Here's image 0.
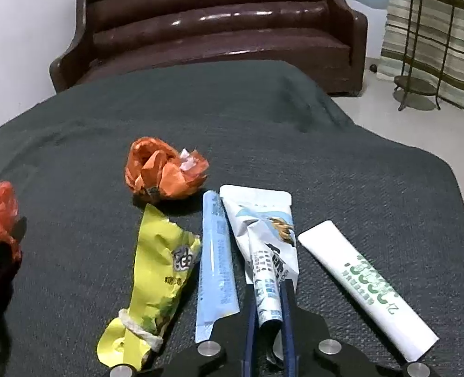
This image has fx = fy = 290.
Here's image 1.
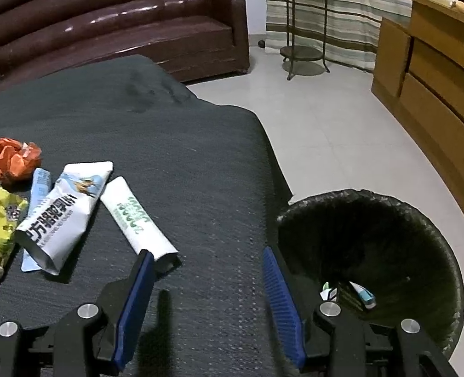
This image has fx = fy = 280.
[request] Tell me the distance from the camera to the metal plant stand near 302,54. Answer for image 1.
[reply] 162.6 centimeters
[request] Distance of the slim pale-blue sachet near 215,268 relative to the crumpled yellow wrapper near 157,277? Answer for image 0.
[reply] 3.0 centimeters
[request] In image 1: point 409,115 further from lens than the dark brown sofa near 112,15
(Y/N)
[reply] N
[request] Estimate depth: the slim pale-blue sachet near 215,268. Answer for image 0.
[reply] 13.9 centimeters
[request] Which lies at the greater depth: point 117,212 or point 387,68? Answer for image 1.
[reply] Point 387,68
